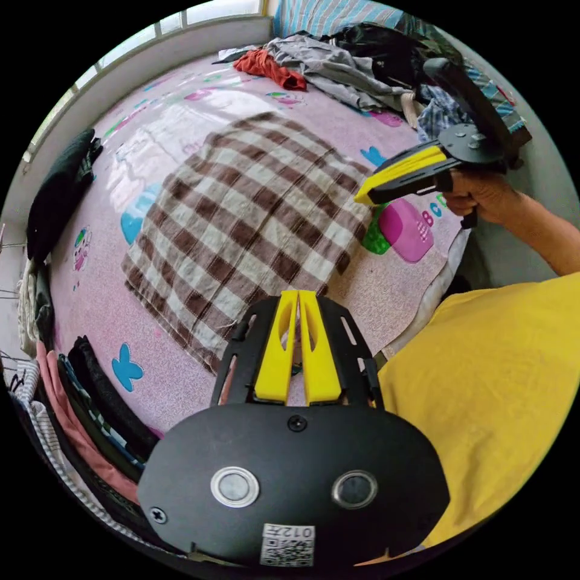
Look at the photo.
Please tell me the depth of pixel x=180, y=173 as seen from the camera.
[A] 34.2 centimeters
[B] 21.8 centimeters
B

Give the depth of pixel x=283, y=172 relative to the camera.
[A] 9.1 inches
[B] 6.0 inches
A

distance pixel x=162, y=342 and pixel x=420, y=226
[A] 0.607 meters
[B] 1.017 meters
A

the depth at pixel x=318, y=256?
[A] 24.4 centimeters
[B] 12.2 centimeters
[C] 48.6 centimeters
A

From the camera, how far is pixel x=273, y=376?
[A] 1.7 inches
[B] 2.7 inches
B

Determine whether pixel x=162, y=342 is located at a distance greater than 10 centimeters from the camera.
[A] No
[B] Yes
B

